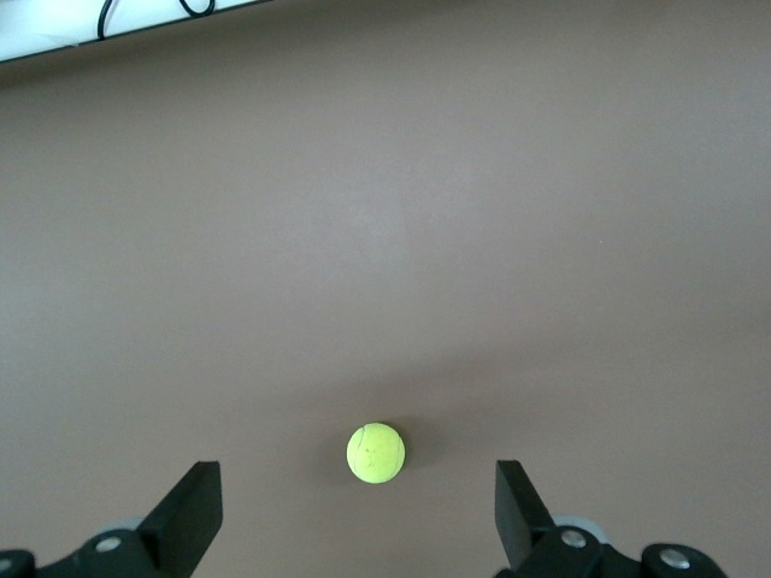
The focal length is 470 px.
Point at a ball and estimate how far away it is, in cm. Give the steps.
Location: (375, 452)
Endpoints: (375, 423), (375, 483)
Apparent size = 483 - 423 = 60 px
Real size ≈ 6.4 cm
Distance = focal length × real size / apparent size = 470 × 6.4 / 60 = 50.1 cm
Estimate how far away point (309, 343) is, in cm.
56.2
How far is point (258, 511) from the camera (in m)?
0.572
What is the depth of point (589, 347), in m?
0.552
